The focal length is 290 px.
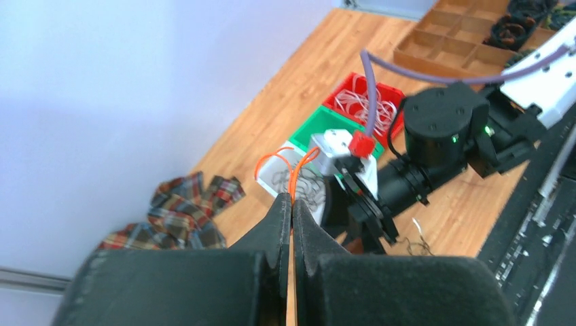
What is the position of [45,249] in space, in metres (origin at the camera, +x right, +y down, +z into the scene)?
(-0.552, 0.186, 0.646)

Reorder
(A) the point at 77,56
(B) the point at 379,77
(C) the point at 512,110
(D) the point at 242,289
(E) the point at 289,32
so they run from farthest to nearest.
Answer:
(E) the point at 289,32 → (B) the point at 379,77 → (A) the point at 77,56 → (C) the point at 512,110 → (D) the point at 242,289

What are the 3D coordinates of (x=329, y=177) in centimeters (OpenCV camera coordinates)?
(4.1, 1.3, 32.9)

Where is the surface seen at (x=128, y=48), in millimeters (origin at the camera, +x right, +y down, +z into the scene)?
(-340, -243, 600)

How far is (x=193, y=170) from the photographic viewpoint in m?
0.85

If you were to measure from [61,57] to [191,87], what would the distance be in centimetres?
27.2

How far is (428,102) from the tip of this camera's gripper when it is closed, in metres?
0.19

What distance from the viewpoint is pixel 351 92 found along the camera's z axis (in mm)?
722

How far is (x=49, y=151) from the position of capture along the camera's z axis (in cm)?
57.5

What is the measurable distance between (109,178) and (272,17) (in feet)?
2.00

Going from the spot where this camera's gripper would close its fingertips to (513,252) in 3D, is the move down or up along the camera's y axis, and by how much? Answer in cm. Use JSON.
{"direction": "down", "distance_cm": 13.3}

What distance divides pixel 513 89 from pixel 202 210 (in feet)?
2.22

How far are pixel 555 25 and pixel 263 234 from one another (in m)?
0.87

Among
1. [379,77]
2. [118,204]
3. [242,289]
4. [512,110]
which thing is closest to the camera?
[242,289]

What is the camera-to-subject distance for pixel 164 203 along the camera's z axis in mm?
799

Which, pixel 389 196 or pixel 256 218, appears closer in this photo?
pixel 389 196

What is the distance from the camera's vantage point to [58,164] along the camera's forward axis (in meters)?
0.59

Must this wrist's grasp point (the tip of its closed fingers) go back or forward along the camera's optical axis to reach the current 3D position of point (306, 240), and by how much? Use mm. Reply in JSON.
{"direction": "back", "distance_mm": 61}

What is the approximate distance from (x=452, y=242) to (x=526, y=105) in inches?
13.16

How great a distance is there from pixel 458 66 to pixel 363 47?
0.892 ft

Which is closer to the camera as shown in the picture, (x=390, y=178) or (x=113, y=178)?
(x=390, y=178)

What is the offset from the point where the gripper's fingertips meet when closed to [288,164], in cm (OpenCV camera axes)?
(-1.1, -2.2, 54.1)

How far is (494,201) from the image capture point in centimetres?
55.7

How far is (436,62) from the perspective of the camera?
70.3cm

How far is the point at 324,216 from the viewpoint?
36.2 centimetres

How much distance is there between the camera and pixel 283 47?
0.92 m

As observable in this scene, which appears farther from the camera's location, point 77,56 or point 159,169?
point 159,169
